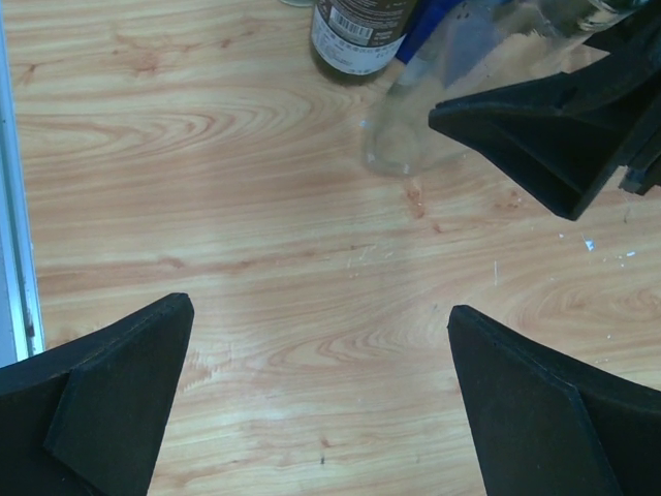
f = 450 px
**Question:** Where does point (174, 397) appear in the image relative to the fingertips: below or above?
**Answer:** below

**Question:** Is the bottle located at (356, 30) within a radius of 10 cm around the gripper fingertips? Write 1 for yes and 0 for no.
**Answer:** 0

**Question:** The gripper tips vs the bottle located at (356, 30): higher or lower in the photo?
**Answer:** lower

